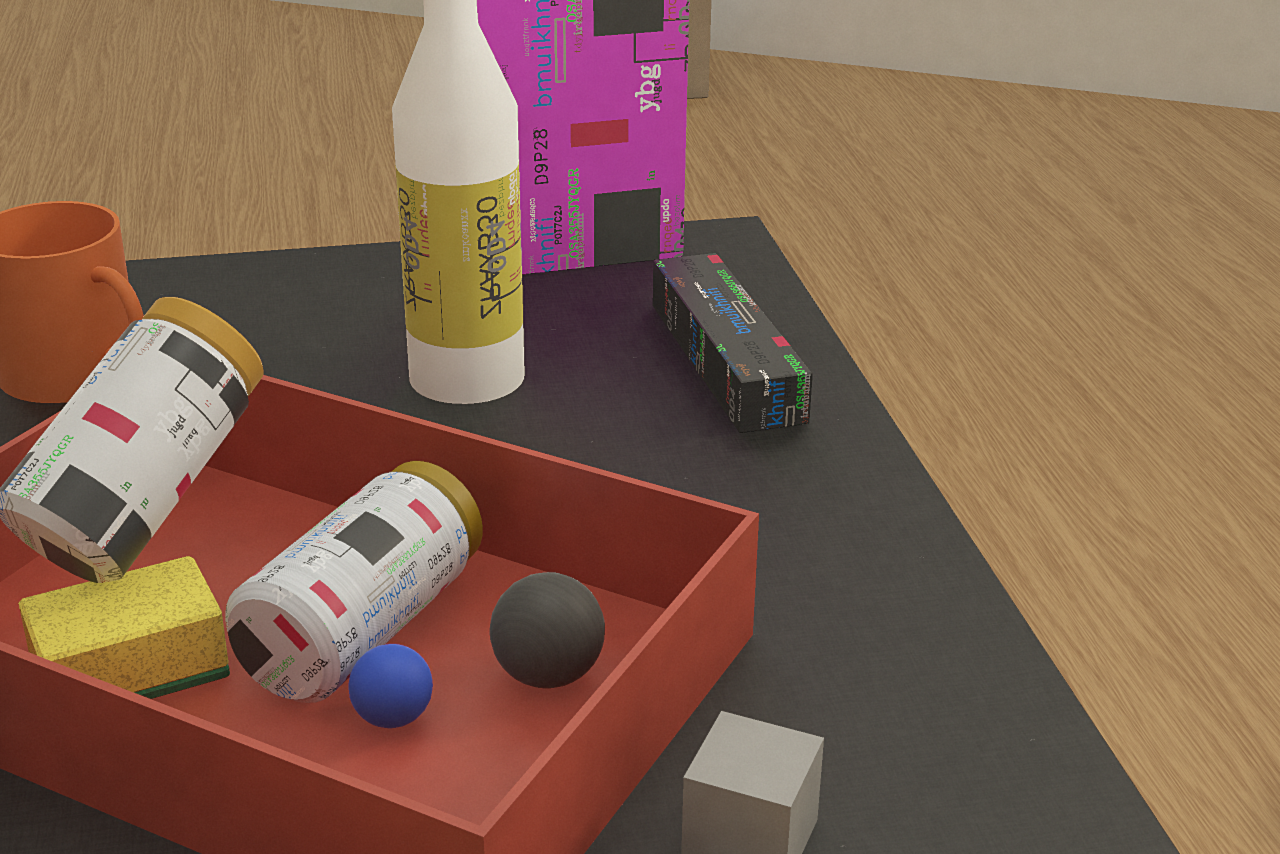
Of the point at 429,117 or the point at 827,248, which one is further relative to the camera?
the point at 827,248

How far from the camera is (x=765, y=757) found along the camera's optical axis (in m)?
0.744

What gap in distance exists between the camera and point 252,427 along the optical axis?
1.001 metres

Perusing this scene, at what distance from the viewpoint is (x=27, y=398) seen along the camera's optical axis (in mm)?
1108

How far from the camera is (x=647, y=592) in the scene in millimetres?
915

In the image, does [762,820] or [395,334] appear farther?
[395,334]

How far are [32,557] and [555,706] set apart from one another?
1.039 ft

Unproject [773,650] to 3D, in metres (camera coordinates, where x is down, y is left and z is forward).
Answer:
(0.115, -0.069, 0.888)

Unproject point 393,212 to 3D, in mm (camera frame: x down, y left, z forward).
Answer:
(-429, 493, 3450)

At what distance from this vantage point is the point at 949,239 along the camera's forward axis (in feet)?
11.025

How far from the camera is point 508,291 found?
1.089m

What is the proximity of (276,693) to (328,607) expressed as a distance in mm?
59

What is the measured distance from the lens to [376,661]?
0.810 metres

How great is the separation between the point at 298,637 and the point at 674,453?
1.054 ft

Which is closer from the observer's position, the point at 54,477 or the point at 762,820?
the point at 762,820

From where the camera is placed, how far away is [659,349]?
1180 millimetres

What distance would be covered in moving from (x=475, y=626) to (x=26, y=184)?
2.972 m
